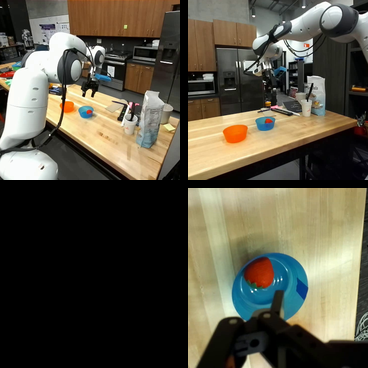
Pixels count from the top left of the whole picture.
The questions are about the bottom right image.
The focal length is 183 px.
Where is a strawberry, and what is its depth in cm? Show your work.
Pixel: (259, 272)
Endpoints: (244, 278), (273, 270)
Span in pixels = √((273 - 244)² + (278 - 270)²) = 30 px
Physical span ≈ 4.4 cm
Depth = focal length × physical span / span in pixels = 183 × 4.4 / 30 = 26.8 cm
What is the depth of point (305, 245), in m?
0.34
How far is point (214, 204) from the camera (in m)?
0.26
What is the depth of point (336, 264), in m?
0.38
